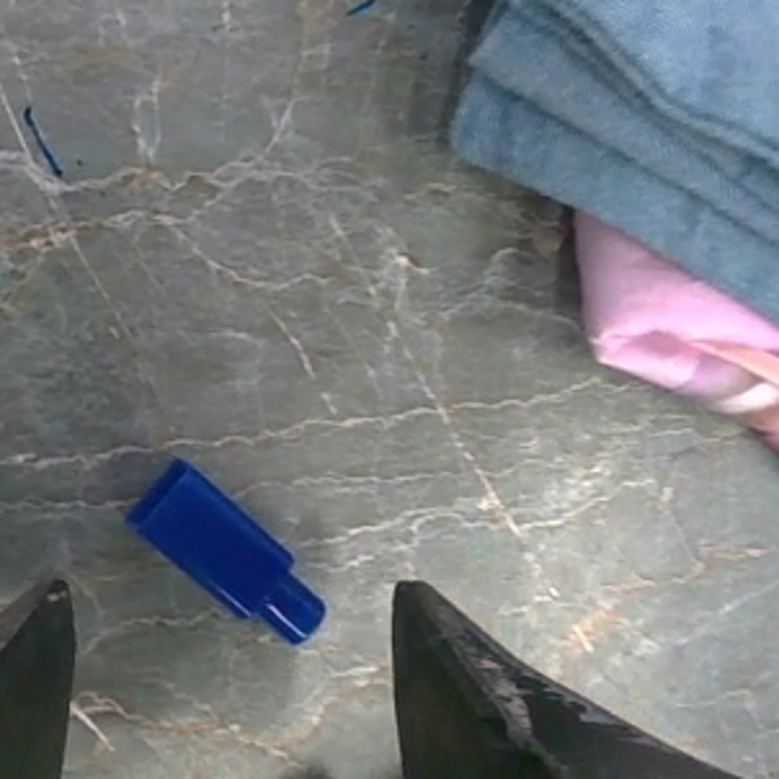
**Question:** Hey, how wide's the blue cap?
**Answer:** 1.2 cm

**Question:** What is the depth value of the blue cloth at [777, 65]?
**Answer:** 13.8 cm

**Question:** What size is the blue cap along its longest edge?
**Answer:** 3.3 cm

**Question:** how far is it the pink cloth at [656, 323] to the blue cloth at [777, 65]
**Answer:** 3.8 cm

